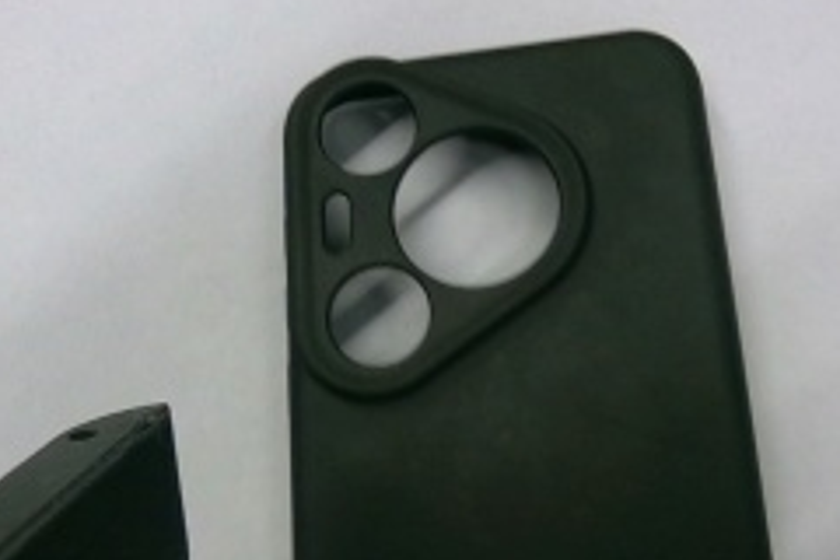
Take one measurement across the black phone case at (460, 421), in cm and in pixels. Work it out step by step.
Real size ≈ 7.9 cm
Edge pixels: (292, 426), (747, 413)
Size in the image = √((747 − 292)² + (426 − 413)²) = 455 px
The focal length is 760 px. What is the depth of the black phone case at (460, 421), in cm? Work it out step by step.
Depth = focal length × real size / size in the image = 760 × 7.9 / 455 = 13.2 cm
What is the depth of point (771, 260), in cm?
13.9
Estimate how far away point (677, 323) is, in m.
0.130
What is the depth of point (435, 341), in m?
0.133
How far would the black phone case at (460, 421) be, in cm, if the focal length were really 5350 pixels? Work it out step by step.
Depth = focal length × real size / size in the image = 5350 × 7.9 / 455 = 92.9 cm
